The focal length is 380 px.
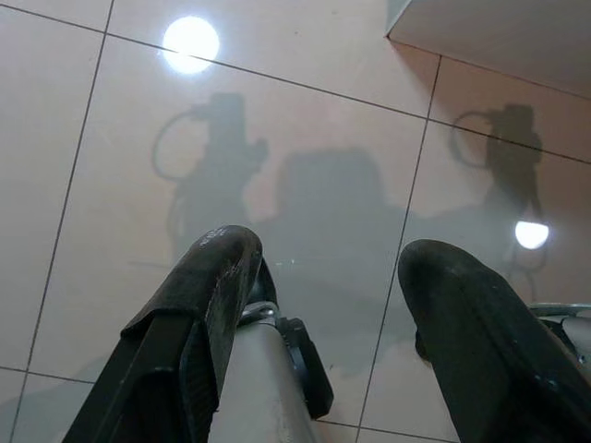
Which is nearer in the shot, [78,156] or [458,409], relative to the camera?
[458,409]

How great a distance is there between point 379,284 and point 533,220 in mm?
324

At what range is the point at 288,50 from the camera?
627 millimetres

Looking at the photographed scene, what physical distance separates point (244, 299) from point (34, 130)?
0.658 meters

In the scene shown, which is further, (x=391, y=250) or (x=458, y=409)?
(x=391, y=250)

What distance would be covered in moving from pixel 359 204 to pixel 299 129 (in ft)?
0.554

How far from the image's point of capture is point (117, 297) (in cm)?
62.5

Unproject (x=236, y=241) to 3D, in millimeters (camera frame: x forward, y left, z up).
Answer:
(91, 15, -4)

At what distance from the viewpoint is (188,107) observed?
0.613 meters

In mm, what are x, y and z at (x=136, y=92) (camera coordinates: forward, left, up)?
(602, 263, 215)

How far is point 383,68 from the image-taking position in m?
0.649

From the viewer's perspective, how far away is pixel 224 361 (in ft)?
0.262

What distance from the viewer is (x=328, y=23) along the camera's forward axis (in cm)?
63.1

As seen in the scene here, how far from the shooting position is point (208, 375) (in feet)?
0.225

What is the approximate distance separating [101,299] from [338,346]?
0.420m

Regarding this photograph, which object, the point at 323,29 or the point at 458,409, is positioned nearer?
the point at 458,409

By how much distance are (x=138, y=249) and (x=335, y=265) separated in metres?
0.341

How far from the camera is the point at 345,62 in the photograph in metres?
0.640

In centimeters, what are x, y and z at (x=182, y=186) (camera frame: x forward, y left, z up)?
(62.7, 19.5, 6.3)

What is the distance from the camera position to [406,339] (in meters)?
0.693

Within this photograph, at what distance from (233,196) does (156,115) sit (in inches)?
7.12
